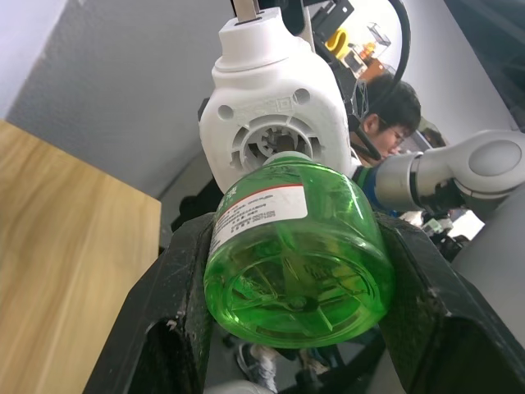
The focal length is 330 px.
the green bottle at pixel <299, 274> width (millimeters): 40
